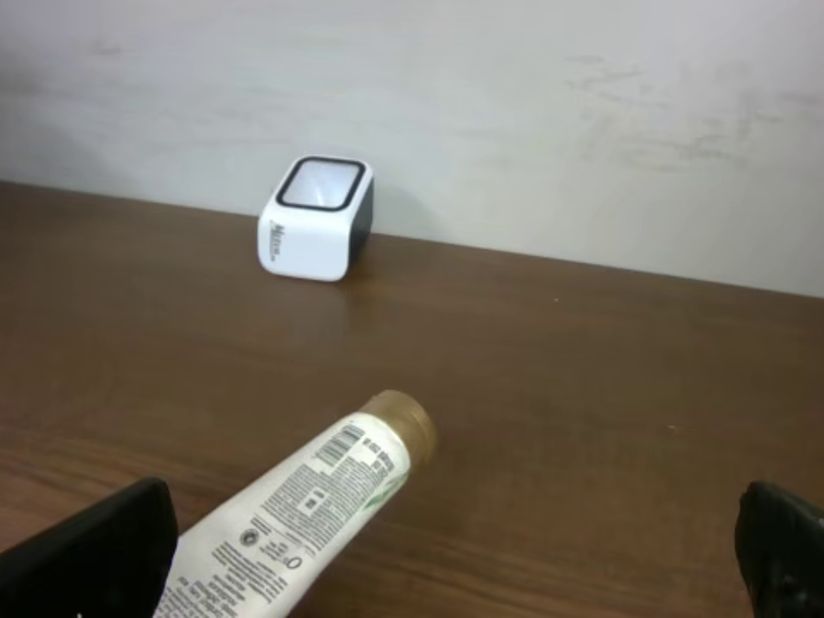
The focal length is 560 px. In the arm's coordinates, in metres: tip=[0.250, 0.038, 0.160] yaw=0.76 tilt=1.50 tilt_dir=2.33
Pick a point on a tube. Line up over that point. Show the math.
Tube: at (258, 548)
Spot straight below the gripper: below the picture
Offset right in the picture ≈ -0.076 m
Offset up in the picture ≈ 0.093 m
Picture right, in the arm's axes = (cos(yaw), sin(yaw)) = (cos(0.76), sin(0.76)) = (0.725, 0.689)
Picture up, in the arm's axes = (-sin(yaw), cos(yaw)) = (-0.689, 0.725)
Move = offset right × picture right + offset up × picture up = -0.076 × (0.725, 0.689) + 0.093 × (-0.689, 0.725) = (-0.119, 0.015) m
New position = tip + move = (0.250, 0.038) + (-0.119, 0.015) = (0.131, 0.053) m
Length of the move = √((-0.119)² + 0.015²) = 0.120 m
Already lined up (within 0.02 m)? 0.120 ≥ 0.02, so no
